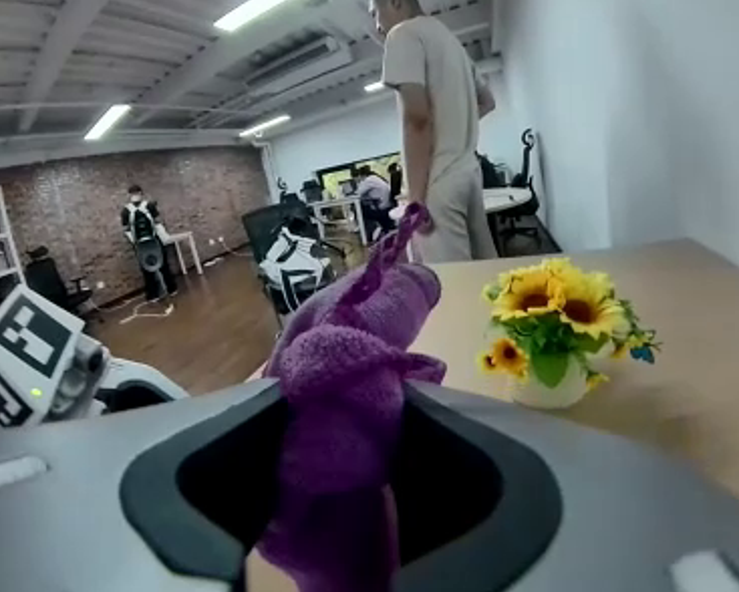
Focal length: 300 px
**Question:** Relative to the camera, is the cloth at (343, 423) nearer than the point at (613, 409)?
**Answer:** yes

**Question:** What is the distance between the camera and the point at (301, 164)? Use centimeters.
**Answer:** 448.9cm

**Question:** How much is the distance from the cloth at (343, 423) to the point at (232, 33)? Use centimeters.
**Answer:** 349.8cm

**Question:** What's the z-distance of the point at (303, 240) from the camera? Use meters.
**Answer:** 1.760m

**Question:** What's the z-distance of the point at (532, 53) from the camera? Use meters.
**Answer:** 1.607m

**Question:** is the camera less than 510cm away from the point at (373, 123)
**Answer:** yes

